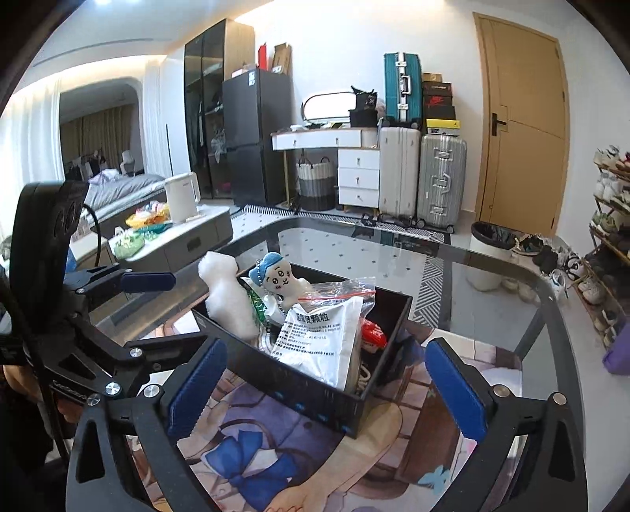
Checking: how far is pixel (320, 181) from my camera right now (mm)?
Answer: 1981
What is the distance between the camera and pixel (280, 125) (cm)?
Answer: 204.1
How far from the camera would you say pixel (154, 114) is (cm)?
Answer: 214.9
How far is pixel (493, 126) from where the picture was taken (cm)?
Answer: 142.5
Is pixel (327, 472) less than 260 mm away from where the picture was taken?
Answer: yes
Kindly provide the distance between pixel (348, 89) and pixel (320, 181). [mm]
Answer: 961
